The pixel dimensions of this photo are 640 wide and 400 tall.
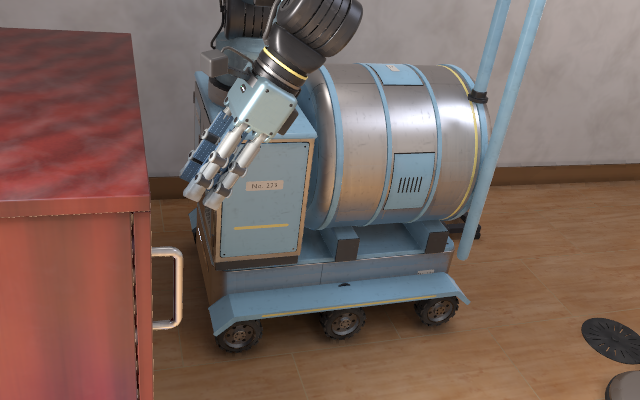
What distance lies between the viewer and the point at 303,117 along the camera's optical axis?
1381mm

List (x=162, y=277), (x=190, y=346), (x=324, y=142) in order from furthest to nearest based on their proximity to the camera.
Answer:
1. (x=162, y=277)
2. (x=190, y=346)
3. (x=324, y=142)

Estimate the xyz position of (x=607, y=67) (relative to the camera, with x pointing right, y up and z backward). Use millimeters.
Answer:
(1177, 542, -2423)

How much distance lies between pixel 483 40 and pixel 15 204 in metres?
1.94

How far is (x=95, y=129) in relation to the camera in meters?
0.72

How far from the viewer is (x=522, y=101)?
2.39 m

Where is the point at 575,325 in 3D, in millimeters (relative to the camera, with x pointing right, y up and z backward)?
(786, -386, -1820)

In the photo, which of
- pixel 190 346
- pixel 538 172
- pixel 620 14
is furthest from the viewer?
pixel 538 172

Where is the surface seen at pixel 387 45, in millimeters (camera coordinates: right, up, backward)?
(237, 543, -2081)

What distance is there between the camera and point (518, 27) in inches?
86.61

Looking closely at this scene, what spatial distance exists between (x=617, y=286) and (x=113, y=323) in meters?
1.85

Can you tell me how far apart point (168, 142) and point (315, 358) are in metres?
0.93

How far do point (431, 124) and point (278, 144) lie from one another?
38.9 cm

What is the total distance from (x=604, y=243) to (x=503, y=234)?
404 mm

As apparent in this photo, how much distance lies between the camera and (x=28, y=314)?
64.4 cm

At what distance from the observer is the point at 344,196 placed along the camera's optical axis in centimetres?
141.0

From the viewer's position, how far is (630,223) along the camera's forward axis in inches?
96.04

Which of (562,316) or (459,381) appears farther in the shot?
(562,316)

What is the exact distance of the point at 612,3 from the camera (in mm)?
2267

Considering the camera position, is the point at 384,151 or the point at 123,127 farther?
the point at 384,151

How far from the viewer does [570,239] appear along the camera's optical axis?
7.427 feet

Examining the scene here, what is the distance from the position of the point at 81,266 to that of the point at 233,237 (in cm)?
76.6

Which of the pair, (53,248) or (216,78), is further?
(216,78)
